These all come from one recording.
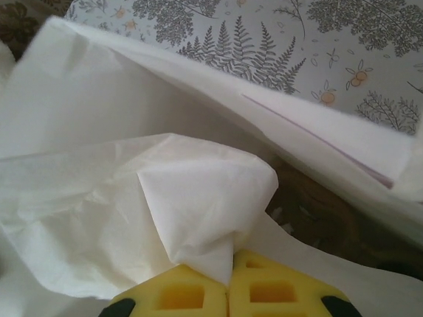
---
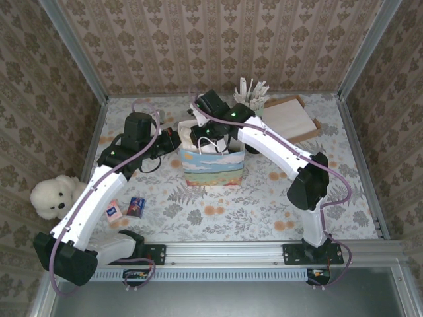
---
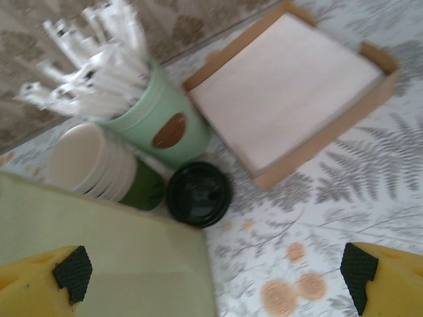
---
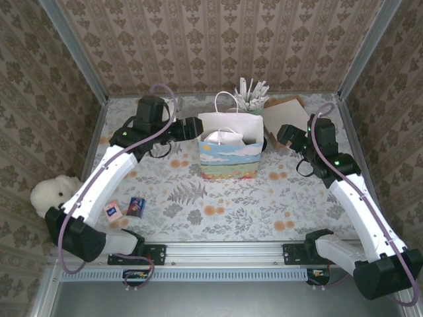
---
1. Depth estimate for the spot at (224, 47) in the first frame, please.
About 33.8 cm from the camera.
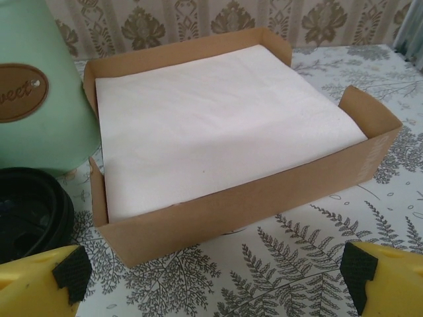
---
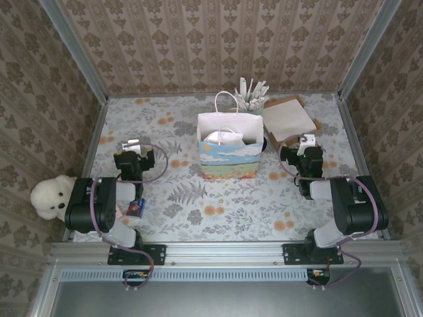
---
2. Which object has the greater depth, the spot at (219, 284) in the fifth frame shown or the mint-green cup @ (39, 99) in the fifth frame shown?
I think the mint-green cup @ (39, 99) in the fifth frame shown.
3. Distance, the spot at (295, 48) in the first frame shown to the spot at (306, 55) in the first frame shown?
That's roughly 1.5 cm.
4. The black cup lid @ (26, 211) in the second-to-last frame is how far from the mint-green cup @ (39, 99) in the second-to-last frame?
They're about 8.3 cm apart.
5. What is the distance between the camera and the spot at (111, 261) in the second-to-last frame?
That's 18.0 cm.
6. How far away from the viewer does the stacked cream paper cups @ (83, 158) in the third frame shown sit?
About 28.8 cm.
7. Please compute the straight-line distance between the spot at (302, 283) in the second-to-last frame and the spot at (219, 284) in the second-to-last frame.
Looks like 5.4 cm.
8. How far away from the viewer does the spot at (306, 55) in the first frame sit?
Roughly 29.9 cm.
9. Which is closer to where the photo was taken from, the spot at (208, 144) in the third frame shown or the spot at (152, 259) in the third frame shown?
Pretty sure it's the spot at (152, 259) in the third frame shown.
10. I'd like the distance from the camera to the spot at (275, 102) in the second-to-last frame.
I'd estimate 22.9 cm.
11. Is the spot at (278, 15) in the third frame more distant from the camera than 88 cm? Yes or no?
No.
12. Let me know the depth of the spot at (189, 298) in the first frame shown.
7.2 cm or so.
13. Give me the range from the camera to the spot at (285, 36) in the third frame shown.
Approximately 38.0 cm.
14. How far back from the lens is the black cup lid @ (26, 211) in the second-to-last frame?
Around 18.5 cm.
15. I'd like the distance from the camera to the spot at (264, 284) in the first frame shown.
It's about 7.1 cm away.
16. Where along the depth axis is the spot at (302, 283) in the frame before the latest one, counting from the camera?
Approximately 16.3 cm.
